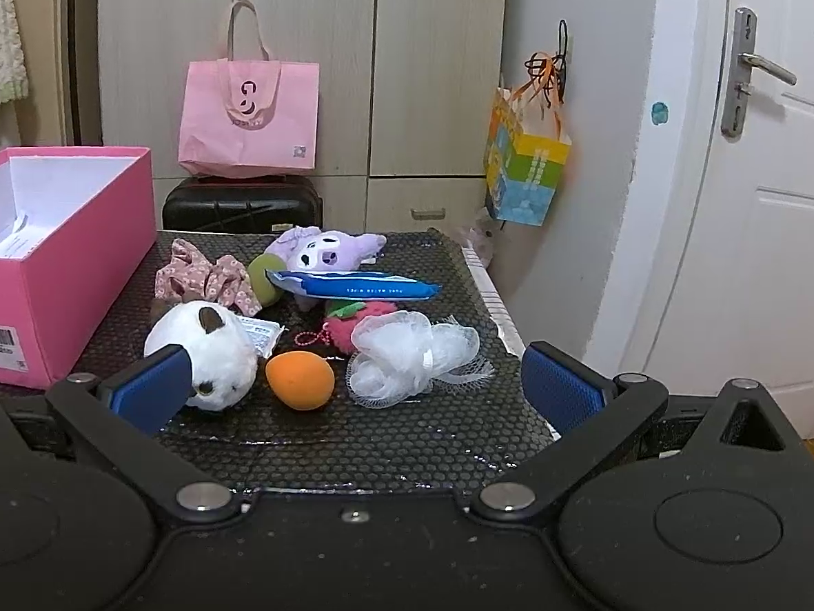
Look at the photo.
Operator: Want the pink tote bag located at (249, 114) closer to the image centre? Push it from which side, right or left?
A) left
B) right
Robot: A
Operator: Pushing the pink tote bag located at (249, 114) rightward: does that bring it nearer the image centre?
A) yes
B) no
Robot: A
